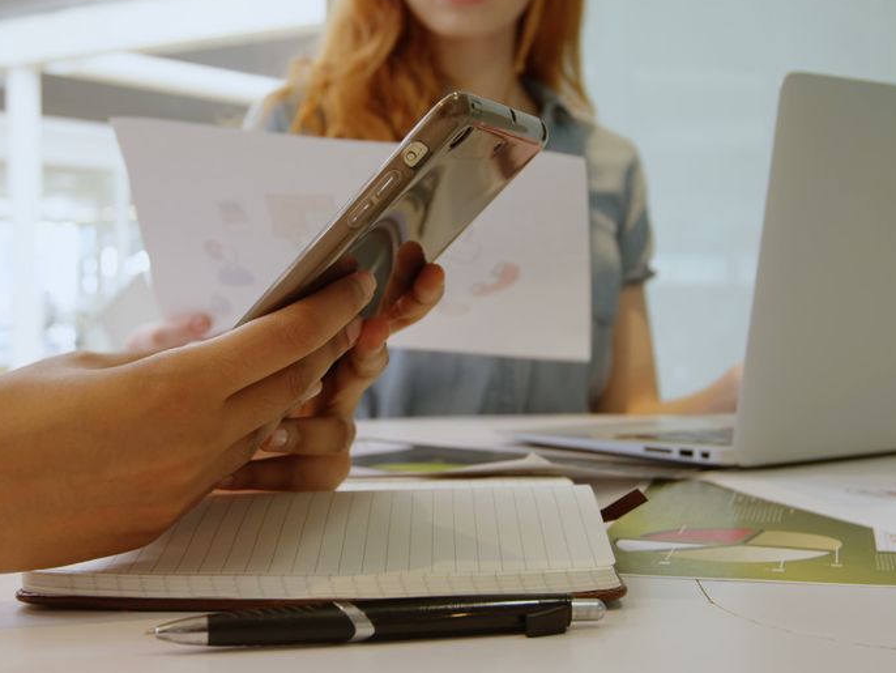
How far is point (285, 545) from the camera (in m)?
0.52
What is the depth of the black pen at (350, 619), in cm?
44.3
